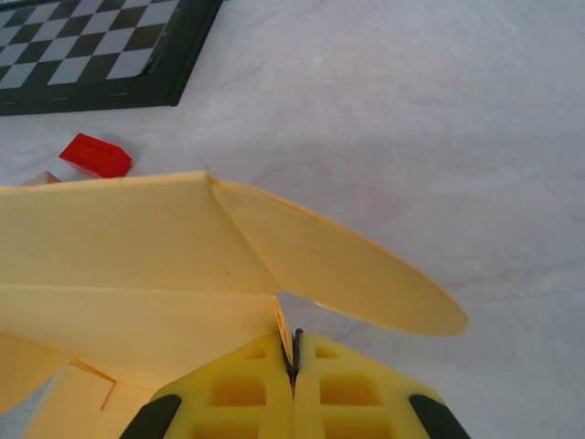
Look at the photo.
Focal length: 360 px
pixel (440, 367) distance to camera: 19.9 centimetres
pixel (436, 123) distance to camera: 27.7 centimetres
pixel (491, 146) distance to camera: 25.6 centimetres
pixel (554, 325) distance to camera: 19.5 centimetres
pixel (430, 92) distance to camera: 29.3 centimetres
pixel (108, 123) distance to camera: 38.4 centimetres
